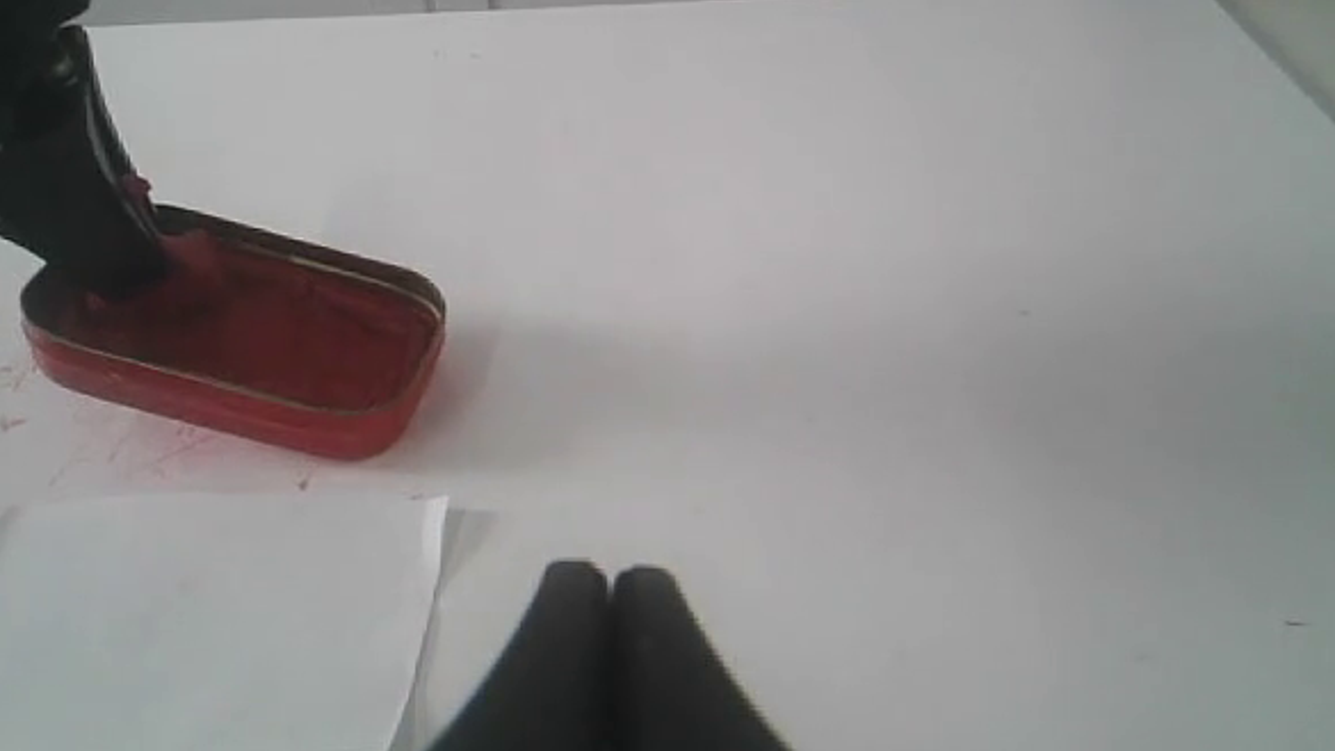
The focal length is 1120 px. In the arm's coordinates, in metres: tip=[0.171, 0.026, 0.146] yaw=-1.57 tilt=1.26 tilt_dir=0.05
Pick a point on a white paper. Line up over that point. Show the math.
White paper: pixel (172, 624)
Spot straight below the gripper: below the picture
Gap right in the picture ≈ -0.151 m
Gap up in the picture ≈ 0.138 m
Picture right, in the arm's axes = (cos(yaw), sin(yaw)) = (cos(-1.57), sin(-1.57)) = (0.001, -1.000)
Picture up, in the arm's axes = (-sin(yaw), cos(yaw)) = (1.000, 0.001)
Move = gap right × picture right + gap up × picture up = -0.151 × (0.001, -1.000) + 0.138 × (1.000, 0.001) = (0.138, 0.151) m
Target = tip + move = (0.171, 0.026) + (0.138, 0.151) = (0.309, 0.177) m
Length of the move = √(0.138² + 0.151²) = 0.205 m
Lined up to begin with (within 0.02 m)? 0.205 ≥ 0.02, so no
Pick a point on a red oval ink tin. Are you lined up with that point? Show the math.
Red oval ink tin: pixel (261, 336)
Spot straight below the gripper: below the picture
Gap right in the picture ≈ -0.140 m
Gap up in the picture ≈ 0.241 m
Picture right, in the arm's axes = (cos(yaw), sin(yaw)) = (cos(-1.57), sin(-1.57)) = (0.001, -1.000)
Picture up, in the arm's axes = (-sin(yaw), cos(yaw)) = (1.000, 0.001)
Move = gap right × picture right + gap up × picture up = -0.140 × (0.001, -1.000) + 0.241 × (1.000, 0.001) = (0.241, 0.140) m
Target = tip + move = (0.171, 0.026) + (0.241, 0.140) = (0.412, 0.166) m
Length of the move = √(0.241² + 0.140²) = 0.279 m
Lined up (within 0.02 m)? 0.279 ≥ 0.02, so no
